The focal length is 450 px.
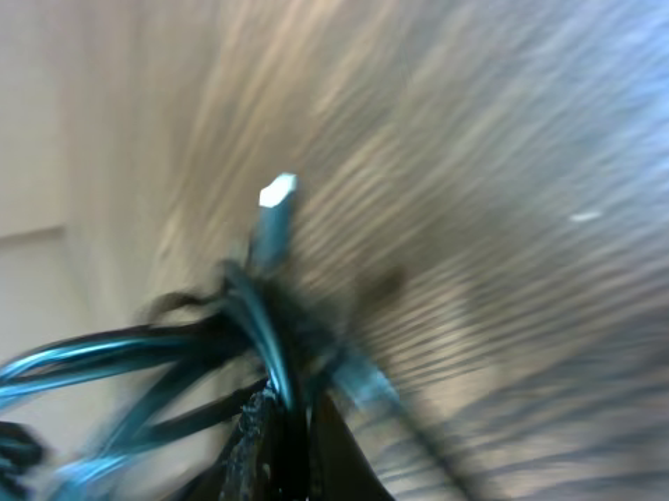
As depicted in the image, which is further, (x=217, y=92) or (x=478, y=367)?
(x=217, y=92)

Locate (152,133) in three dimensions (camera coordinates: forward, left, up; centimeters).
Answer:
(29.0, 12.0, 7.7)

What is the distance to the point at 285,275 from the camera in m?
0.199

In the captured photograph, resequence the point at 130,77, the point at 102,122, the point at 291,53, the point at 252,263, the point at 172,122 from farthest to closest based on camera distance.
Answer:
the point at 102,122 → the point at 130,77 → the point at 172,122 → the point at 252,263 → the point at 291,53

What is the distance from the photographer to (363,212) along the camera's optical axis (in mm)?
148

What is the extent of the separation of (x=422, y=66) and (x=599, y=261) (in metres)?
0.062

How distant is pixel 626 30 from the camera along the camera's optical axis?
0.269 ft

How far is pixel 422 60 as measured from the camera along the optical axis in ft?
0.380

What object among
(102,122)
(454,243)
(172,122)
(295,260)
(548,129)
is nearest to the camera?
(548,129)

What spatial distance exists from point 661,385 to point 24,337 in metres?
1.061

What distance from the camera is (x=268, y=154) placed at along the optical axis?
0.604ft

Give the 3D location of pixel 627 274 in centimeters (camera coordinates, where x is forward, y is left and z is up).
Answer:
(9.2, -5.8, -0.5)

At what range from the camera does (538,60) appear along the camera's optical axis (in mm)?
94

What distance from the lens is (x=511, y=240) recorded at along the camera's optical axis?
0.110 m

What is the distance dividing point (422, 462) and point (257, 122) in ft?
0.468

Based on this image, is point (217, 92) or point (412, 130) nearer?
point (412, 130)

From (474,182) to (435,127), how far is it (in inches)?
0.70

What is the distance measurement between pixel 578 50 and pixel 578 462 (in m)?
0.092

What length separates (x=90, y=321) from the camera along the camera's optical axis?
0.887 meters

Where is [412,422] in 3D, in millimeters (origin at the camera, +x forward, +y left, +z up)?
(156, -26, -58)

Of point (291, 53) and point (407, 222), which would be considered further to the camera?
point (291, 53)

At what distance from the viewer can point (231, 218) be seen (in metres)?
0.228

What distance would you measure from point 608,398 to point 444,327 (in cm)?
4.3
